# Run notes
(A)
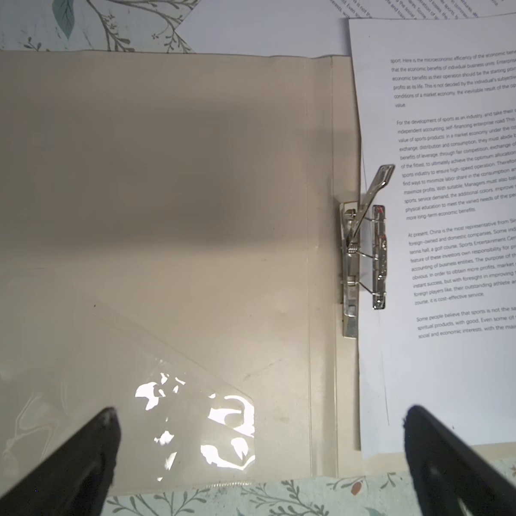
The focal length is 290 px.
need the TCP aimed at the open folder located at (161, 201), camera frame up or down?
Up.

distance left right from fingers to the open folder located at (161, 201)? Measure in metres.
Left: 0.072 m.

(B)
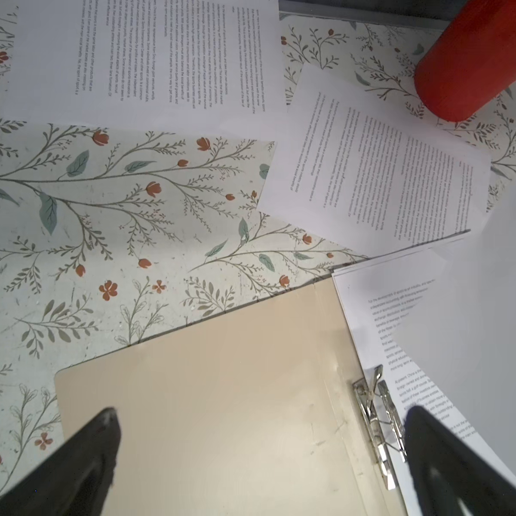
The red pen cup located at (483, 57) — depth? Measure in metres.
About 0.326 m.

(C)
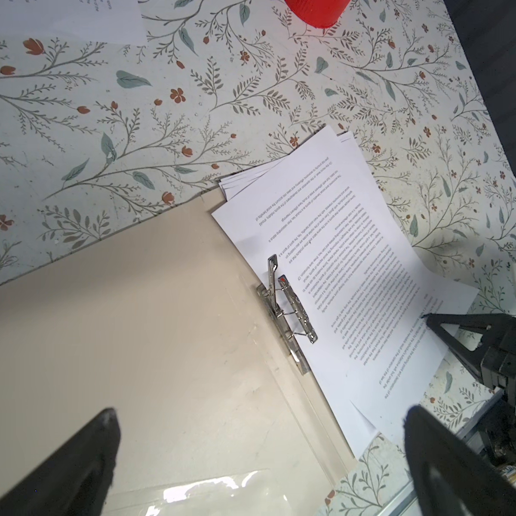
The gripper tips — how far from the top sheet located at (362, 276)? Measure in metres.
About 0.295 m.

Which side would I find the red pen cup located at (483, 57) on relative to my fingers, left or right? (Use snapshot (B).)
Right.

